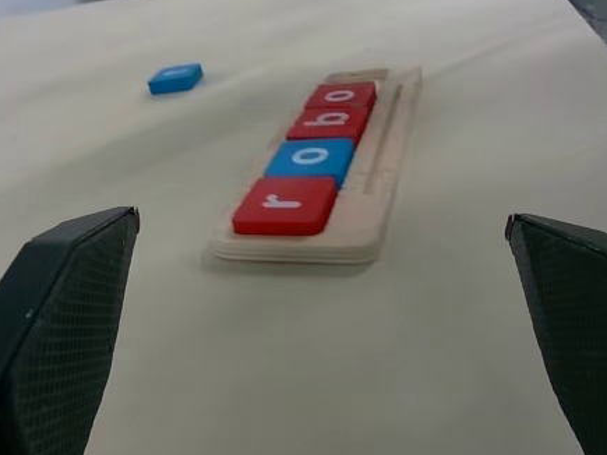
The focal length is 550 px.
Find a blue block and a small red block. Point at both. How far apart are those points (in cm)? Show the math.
Blue block: at (314, 157), depth: about 22.3 cm
Small red block: at (282, 207), depth: about 19.5 cm
Difference in the image plane: about 2.4 cm
Depth difference = 22.3 - 19.5 = 2.8 cm
Straight-line distance = sqrt(difference in the image plane^2 + depth difference^2) = sqrt(2.4^2 + 2.8^2) = 3.7 cm
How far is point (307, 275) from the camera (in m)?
0.182
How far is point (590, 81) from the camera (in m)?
0.264
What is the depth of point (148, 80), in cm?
40.1
